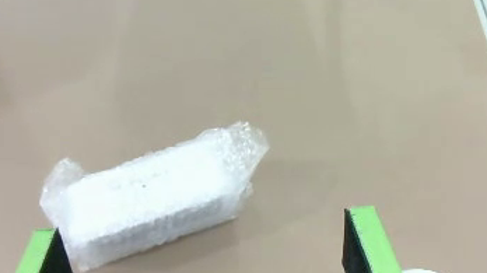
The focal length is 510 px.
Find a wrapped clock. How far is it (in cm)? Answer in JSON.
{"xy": [154, 195], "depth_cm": 38.0}
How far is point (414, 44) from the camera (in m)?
0.536
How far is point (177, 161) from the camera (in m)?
0.394
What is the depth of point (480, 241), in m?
0.421
